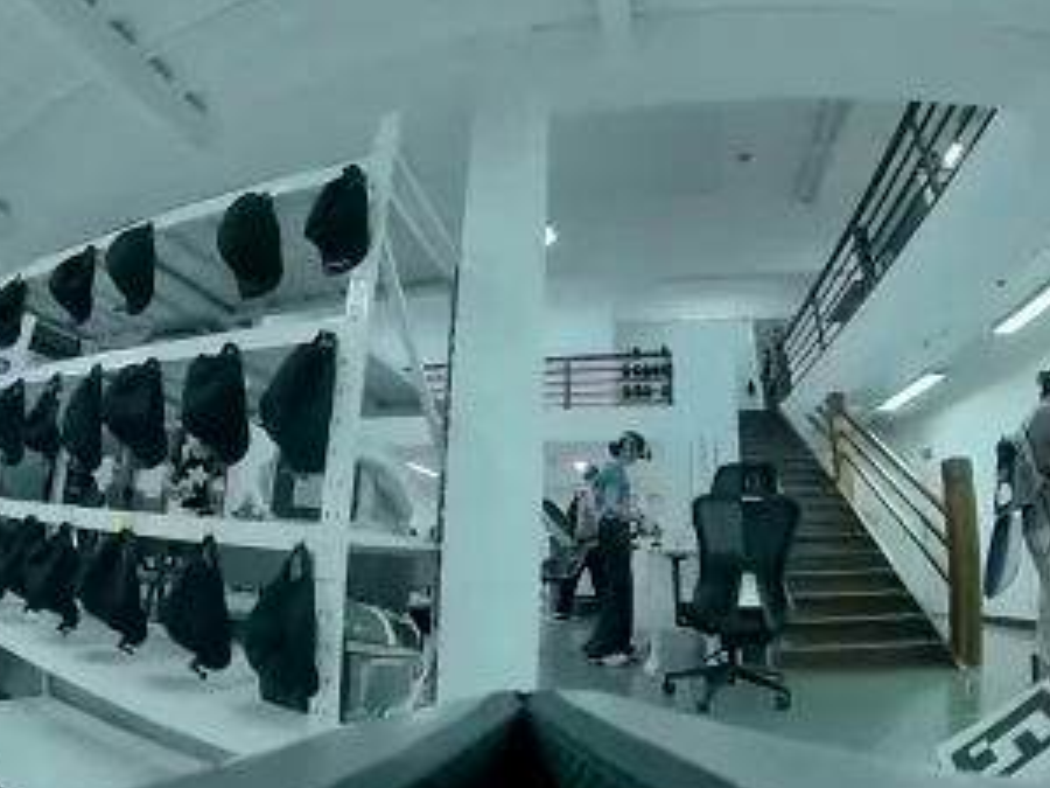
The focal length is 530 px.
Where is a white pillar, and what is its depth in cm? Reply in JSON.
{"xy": [498, 404], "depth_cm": 148.0}
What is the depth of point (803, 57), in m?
1.569
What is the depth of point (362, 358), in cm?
104.9
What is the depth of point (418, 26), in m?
1.779
